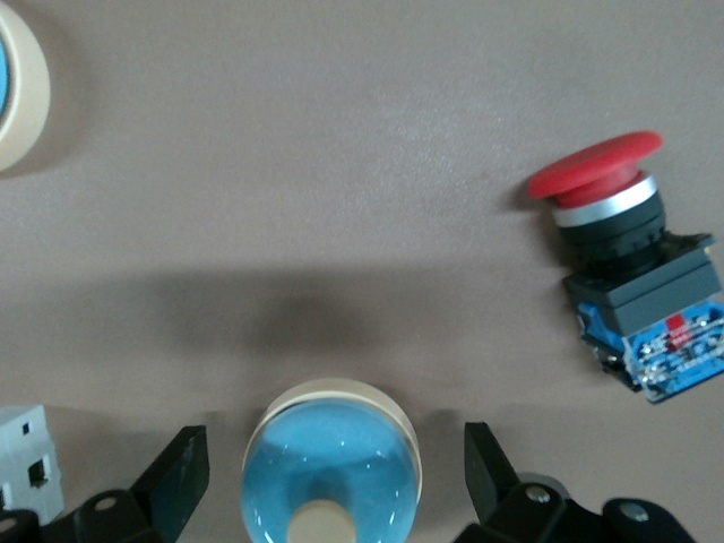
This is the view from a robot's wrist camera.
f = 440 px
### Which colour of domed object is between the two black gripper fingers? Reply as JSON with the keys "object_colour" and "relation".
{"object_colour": "blue", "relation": "between the gripper fingers"}

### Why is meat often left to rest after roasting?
Resting helps the meat hold on to its juices when it is carved.

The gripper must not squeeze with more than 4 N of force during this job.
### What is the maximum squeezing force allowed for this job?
The maximum squeezing force allowed is 4 N.

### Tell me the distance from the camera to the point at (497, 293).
6.2 inches

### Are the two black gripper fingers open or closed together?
Open

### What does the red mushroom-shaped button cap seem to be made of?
Plastic

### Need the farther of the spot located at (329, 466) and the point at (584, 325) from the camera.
the point at (584, 325)

